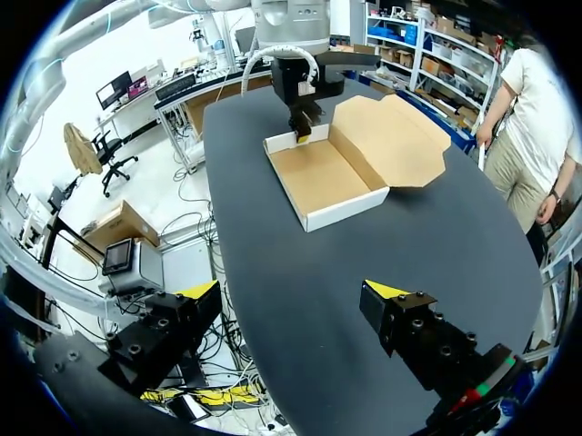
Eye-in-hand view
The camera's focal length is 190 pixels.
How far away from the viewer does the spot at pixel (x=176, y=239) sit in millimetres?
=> 1121 mm
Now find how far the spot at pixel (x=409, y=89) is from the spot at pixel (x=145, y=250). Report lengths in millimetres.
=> 3423 mm
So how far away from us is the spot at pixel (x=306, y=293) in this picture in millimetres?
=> 225 mm
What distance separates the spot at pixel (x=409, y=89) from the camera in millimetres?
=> 1922 mm
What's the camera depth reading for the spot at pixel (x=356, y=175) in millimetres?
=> 332 mm
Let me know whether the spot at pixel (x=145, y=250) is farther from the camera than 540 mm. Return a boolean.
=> true
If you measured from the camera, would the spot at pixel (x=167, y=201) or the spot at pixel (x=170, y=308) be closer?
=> the spot at pixel (x=170, y=308)
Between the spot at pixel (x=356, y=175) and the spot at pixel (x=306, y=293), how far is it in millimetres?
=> 226 mm
